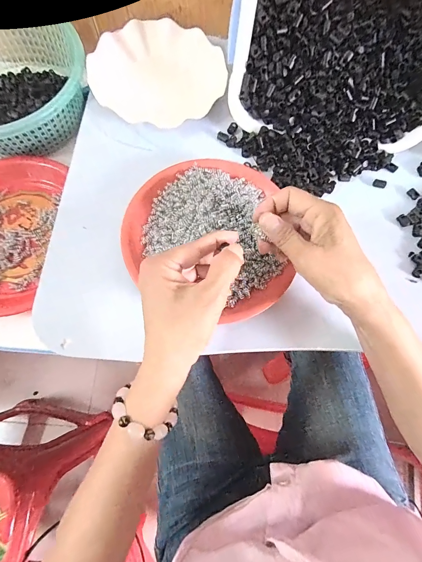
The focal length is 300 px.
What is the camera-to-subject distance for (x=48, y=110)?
15.41 inches

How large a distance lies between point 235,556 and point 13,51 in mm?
736

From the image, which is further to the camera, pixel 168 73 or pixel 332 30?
pixel 168 73

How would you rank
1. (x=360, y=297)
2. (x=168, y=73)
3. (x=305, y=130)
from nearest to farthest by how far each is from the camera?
1. (x=360, y=297)
2. (x=305, y=130)
3. (x=168, y=73)

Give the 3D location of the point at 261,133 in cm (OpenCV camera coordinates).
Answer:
(6.6, -19.3, 38.6)

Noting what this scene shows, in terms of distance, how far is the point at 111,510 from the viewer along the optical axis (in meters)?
0.231

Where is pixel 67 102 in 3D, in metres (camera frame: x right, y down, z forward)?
(-0.197, -0.245, 0.407)

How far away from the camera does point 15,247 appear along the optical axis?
0.405 metres

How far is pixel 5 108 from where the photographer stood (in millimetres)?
428

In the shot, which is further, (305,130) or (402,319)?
(305,130)

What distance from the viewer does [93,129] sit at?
1.249ft

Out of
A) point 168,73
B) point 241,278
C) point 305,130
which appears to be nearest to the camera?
point 241,278

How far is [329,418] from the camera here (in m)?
0.417

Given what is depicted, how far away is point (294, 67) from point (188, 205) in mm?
208

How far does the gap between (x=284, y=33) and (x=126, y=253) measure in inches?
12.12

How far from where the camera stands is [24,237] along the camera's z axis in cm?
41.1

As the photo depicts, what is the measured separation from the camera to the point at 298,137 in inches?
14.73

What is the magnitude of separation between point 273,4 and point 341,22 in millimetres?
78

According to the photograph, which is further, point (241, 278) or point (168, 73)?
point (168, 73)

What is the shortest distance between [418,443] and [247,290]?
8.75 inches

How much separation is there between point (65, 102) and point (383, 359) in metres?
0.495

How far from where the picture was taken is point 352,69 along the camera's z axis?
0.343 metres

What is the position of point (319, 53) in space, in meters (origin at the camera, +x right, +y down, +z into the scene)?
(0.125, -0.262, 0.341)
